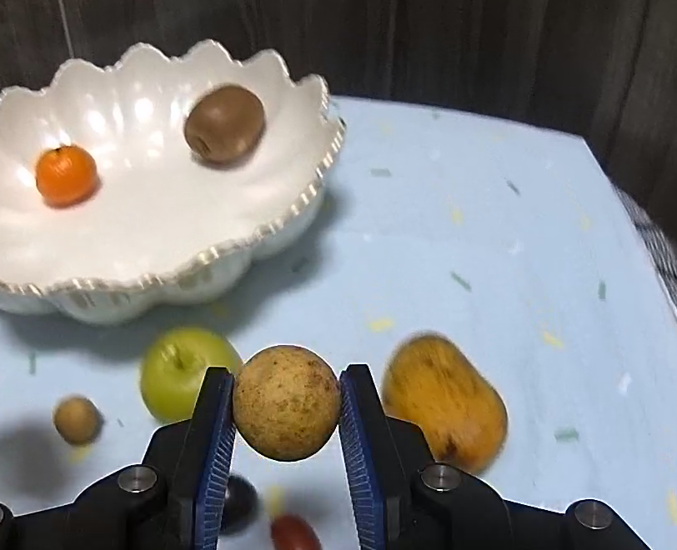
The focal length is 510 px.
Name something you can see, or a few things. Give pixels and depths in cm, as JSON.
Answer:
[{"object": "small orange tangerine", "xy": [65, 174], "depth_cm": 31.2}, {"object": "tiny round tan fruit", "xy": [77, 418], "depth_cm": 20.9}, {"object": "yellow-orange mango", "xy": [444, 409], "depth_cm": 20.4}, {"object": "green apple", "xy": [178, 368], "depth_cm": 20.8}, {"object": "brown fuzzy kiwi", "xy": [225, 122], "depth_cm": 34.2}]

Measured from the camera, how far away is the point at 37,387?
0.770 ft

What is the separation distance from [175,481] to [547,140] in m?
0.436

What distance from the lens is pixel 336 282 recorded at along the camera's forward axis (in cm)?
30.0

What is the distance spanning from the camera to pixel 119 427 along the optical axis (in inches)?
8.86

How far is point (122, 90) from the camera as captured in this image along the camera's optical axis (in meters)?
0.386

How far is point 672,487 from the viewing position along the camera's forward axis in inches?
7.84

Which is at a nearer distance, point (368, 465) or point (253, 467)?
point (368, 465)

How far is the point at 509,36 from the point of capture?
1.642 ft

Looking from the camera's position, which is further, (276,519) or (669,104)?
(669,104)

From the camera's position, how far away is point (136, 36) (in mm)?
520

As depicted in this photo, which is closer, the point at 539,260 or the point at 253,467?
the point at 253,467

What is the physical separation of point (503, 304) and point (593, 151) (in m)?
0.271

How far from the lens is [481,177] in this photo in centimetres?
38.1

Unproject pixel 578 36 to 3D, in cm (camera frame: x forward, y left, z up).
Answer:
(41.9, -23.7, 22.4)

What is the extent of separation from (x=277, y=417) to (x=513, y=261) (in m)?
0.248

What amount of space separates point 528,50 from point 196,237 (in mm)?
402

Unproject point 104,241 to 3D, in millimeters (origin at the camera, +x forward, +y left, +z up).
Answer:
(307, 150, 21)
